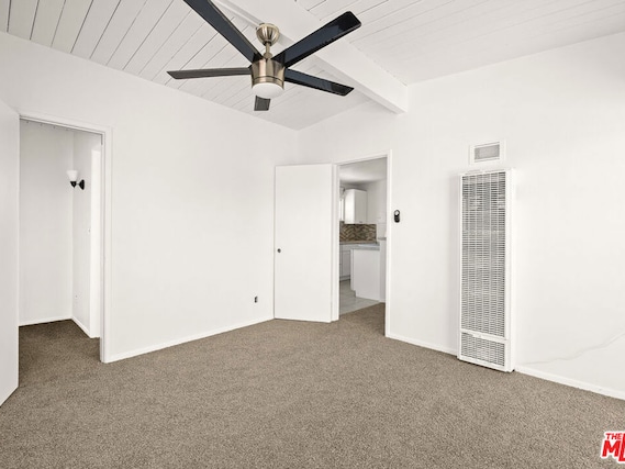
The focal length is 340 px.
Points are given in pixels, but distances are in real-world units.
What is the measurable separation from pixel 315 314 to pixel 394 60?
2936 mm

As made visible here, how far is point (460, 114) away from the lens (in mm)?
3182

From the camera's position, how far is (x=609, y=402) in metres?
2.38

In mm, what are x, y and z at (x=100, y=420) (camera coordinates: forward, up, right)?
(2041, -1141, -1305)

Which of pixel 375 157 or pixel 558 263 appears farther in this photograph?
pixel 375 157

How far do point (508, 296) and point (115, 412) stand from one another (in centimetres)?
298

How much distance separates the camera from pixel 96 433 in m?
1.91

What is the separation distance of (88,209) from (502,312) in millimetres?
4368

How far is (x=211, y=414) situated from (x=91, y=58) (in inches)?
114

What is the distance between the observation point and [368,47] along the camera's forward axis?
9.11 ft

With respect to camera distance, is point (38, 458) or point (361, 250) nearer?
point (38, 458)

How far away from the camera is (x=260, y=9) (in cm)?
202

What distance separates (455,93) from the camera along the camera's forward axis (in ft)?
10.6

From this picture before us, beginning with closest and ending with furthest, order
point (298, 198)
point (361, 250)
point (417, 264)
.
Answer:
1. point (417, 264)
2. point (298, 198)
3. point (361, 250)

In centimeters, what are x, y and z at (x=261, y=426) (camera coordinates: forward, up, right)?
(201, -114, -30)

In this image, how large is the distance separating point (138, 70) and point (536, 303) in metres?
3.91

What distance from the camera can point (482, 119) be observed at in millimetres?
3054

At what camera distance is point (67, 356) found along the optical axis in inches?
120

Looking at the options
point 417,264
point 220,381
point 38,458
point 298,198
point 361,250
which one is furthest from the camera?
point 361,250

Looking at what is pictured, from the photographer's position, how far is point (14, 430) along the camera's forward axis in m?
1.93

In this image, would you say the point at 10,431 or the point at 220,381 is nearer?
the point at 10,431

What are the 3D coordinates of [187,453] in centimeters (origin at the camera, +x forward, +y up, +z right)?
(176, -115, -66)

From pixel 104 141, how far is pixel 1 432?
220cm
